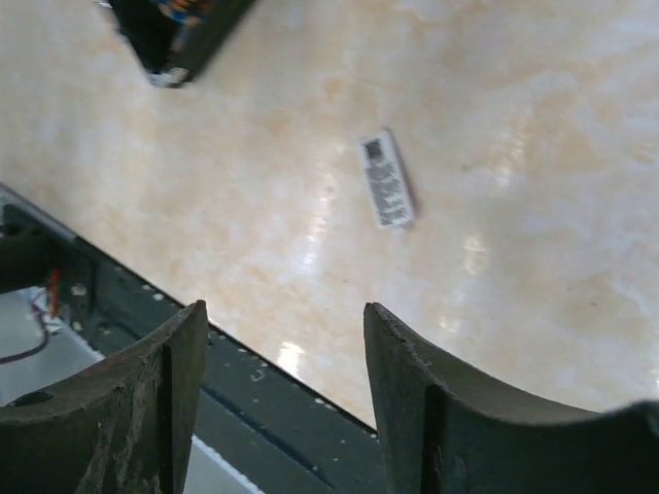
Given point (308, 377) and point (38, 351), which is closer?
point (308, 377)

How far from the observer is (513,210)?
0.788ft

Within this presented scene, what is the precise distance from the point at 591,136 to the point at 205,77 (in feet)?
0.843

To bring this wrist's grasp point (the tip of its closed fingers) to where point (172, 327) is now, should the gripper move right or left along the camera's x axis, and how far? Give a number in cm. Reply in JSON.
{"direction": "left", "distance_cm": 2.6}

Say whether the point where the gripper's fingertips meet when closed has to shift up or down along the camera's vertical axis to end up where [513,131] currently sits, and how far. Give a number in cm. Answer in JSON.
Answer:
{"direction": "up", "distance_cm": 8.0}

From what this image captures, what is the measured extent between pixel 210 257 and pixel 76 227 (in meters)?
0.206

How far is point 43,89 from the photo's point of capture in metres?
0.448

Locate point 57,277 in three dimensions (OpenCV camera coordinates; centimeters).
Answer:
(-31.2, 3.5, 48.5)

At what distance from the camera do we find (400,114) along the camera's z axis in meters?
0.261

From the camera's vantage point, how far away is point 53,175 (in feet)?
1.545

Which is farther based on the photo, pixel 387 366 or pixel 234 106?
pixel 234 106

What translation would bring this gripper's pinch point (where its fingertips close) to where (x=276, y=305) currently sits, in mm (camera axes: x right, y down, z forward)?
(-26, 23, 188)

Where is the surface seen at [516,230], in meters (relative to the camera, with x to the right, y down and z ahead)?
(0.098, -0.009, 0.241)

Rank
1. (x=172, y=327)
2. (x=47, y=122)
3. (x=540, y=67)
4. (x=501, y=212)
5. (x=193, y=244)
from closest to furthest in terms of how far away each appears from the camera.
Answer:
(x=172, y=327) < (x=540, y=67) < (x=501, y=212) < (x=193, y=244) < (x=47, y=122)

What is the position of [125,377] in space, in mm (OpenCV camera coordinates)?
(-39, 25, 82)

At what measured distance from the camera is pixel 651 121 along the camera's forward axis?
0.205m

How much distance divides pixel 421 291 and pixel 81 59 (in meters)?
0.380

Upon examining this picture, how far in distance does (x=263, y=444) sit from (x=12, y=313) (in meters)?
0.450

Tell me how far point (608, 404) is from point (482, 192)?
0.125 meters

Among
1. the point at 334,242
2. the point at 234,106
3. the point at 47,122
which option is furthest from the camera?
the point at 47,122

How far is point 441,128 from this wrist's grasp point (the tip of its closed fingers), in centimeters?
15.5

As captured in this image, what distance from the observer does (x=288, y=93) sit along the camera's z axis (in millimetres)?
297

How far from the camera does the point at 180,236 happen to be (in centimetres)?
37.9

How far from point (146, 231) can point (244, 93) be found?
169mm

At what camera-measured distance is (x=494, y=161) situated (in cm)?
24.0

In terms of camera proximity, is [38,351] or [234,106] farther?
[38,351]

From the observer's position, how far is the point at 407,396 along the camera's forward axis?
0.094m
